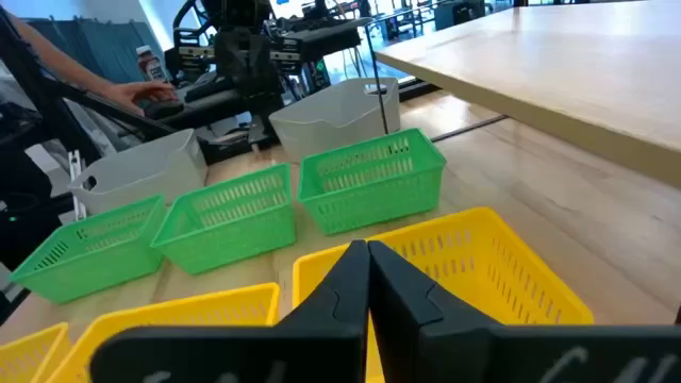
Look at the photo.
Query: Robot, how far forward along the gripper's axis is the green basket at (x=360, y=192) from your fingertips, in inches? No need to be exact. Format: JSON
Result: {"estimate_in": 9}
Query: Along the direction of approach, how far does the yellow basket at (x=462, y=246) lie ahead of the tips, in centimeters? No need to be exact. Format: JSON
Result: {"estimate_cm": 14}
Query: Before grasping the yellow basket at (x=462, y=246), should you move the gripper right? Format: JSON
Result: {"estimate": true}
